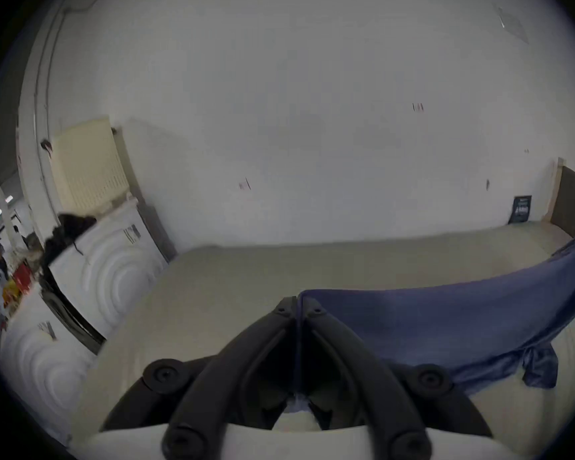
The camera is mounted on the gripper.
**Question:** Is pixel <237, 63> further away from the camera than pixel <429, 212>?
**Answer:** no

**Question:** Can you tell how much farther the camera is from pixel <316, 215> than from pixel <394, 198>? Use a full sentence.
**Answer:** Measured from the camera, pixel <316, 215> sits behind pixel <394, 198> by 115 mm.

**Question:** Measure the straight-line distance from pixel <429, 212> to pixel <394, 198>. Use a full sentence.
**Answer:** The distance separating pixel <429, 212> and pixel <394, 198> is roughly 165 mm.

**Question:** does the camera sit more than 1100 mm from pixel <342, 180>
**Answer:** no

**Question:** Camera distance of pixel <419, 104>? Use a full sentence.
**Answer:** Measured from the camera, pixel <419, 104> is 398 mm away.

**Question:** Between pixel <300, 193> and pixel <342, 180>, what's the distance? Use a full sentence.
**Answer:** From pixel <300, 193> to pixel <342, 180> it is 158 mm.

